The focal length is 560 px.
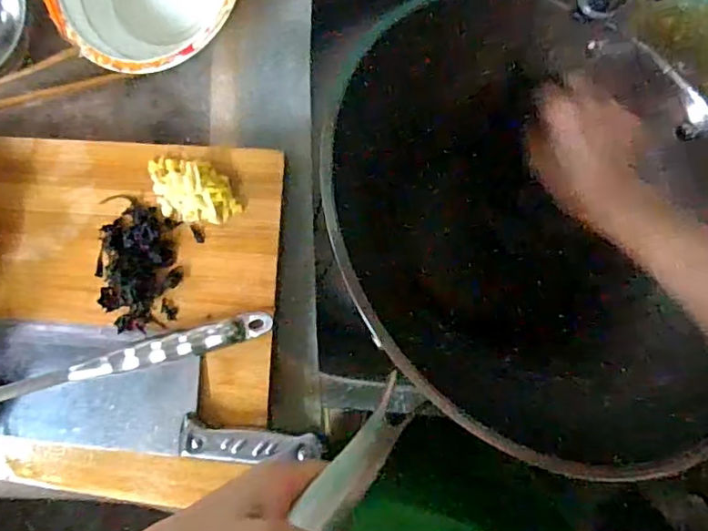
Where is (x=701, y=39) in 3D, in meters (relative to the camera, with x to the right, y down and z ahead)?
(0.273, -0.179, 0.458)

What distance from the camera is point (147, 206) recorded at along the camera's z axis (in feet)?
1.40

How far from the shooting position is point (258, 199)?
0.42 meters

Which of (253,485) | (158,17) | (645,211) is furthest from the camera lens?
(158,17)

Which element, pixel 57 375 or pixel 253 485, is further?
pixel 57 375

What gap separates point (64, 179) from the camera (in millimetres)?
434

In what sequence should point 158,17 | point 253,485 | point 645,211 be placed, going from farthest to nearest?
point 158,17 > point 645,211 > point 253,485

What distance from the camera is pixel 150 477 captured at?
1.440ft

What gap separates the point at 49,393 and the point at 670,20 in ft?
1.87

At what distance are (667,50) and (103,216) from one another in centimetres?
47.3

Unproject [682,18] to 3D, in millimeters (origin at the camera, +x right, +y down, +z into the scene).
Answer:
(258, -196, 457)

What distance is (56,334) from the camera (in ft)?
1.45

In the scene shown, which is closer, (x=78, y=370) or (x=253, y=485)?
(x=253, y=485)

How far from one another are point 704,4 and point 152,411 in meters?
0.53

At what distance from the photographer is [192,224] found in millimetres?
424

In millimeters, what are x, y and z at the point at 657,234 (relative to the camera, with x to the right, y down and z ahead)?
(196, -21, 384)

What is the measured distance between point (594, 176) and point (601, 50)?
0.445 feet

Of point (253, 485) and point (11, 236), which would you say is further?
point (11, 236)

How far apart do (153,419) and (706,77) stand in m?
0.51

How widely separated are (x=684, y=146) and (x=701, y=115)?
0.03 meters

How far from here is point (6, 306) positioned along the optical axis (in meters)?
0.44

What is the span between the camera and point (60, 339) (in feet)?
1.44

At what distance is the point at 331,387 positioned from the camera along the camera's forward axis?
45.0 cm
